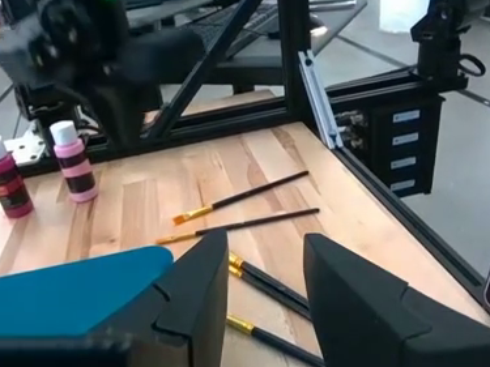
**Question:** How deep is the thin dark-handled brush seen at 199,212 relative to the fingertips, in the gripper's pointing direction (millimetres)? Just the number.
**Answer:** 335

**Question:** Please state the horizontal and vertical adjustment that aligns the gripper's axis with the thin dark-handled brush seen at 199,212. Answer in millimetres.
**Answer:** left: 43 and down: 146

